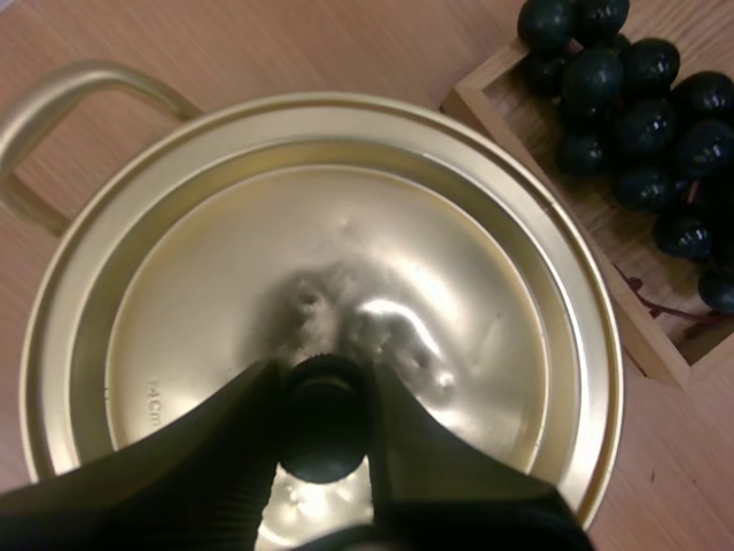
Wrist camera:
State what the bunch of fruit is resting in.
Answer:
The bunch of grapes is in a wooden tray.
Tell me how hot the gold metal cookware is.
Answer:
Can't tell its temperature from a photo.
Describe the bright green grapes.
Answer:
The grapes are dark, nearly black, not bright green.
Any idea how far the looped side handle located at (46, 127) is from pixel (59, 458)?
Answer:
~90 mm
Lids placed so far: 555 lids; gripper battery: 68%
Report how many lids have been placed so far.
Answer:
555 lids
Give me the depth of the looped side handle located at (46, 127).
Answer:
~107 mm
